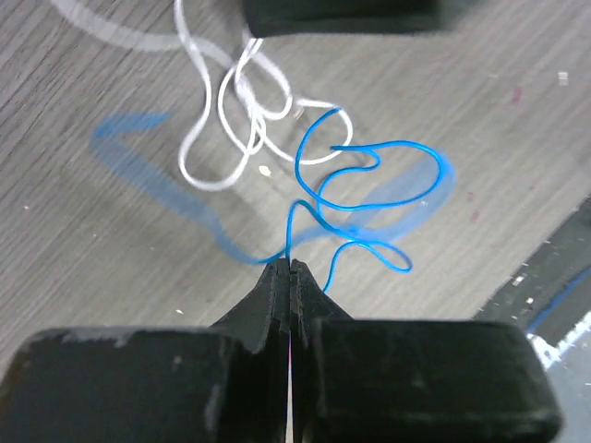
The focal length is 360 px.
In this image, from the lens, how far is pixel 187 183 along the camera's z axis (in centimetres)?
15.7

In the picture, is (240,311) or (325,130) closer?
(240,311)

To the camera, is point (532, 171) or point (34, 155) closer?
point (34, 155)

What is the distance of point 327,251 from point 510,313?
17.4cm

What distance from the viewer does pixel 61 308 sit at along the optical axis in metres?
0.157

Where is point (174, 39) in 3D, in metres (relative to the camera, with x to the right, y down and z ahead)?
(-0.046, -0.070, 0.136)

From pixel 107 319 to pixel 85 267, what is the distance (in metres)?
0.028

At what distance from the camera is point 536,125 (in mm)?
215

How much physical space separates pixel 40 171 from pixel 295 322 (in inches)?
4.66

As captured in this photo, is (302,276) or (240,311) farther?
(302,276)

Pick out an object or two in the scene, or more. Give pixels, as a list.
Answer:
- blue cable (355,194)

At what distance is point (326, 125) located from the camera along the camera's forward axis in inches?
6.68

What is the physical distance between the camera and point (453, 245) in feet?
0.744

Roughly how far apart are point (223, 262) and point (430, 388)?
153 mm

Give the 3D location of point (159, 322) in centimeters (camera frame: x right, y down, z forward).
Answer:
(-6.7, 4.8, 17.6)

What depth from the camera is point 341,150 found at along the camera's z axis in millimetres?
177

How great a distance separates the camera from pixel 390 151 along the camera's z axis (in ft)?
0.612

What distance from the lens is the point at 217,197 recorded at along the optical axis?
16.4 centimetres
